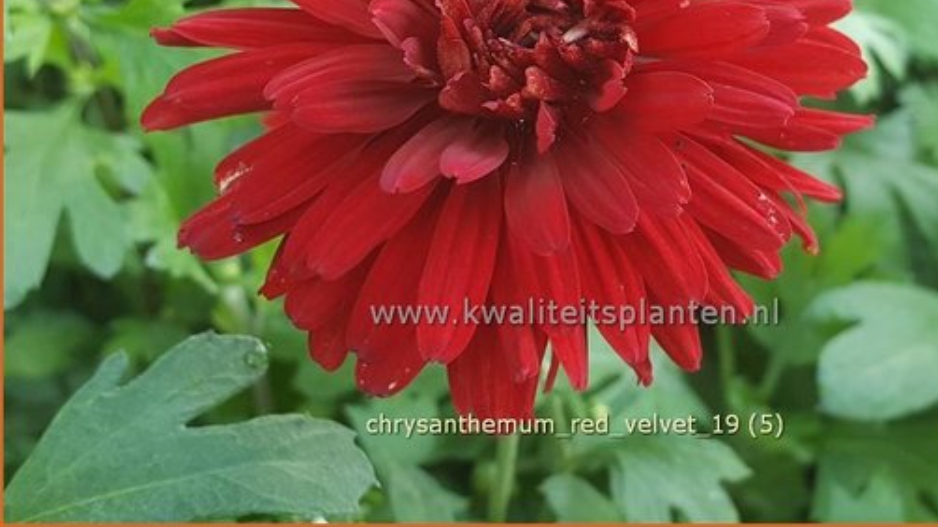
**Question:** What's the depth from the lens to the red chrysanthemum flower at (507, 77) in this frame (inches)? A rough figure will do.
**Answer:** ~8 inches

